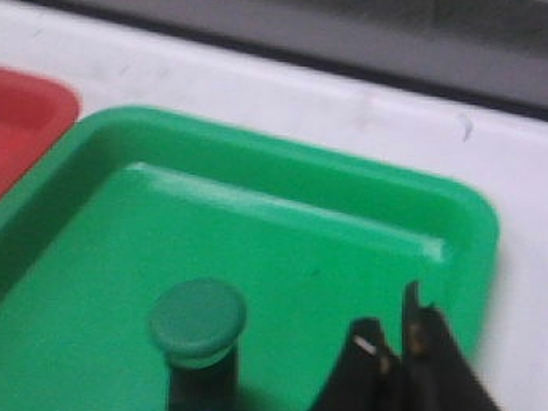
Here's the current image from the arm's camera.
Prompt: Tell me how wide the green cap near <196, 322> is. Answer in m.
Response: 0.037 meters

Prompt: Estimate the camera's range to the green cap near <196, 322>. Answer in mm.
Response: 311 millimeters

